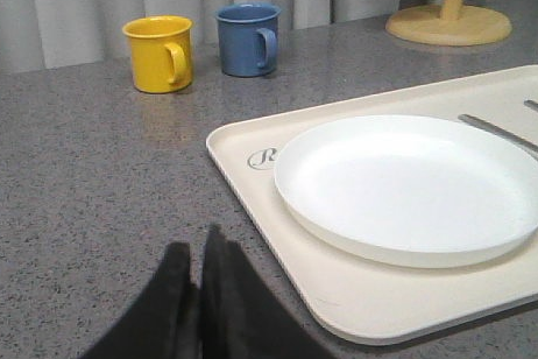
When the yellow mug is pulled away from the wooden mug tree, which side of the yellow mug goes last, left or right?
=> right
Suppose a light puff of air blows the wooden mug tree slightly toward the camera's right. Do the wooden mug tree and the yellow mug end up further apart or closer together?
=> further apart
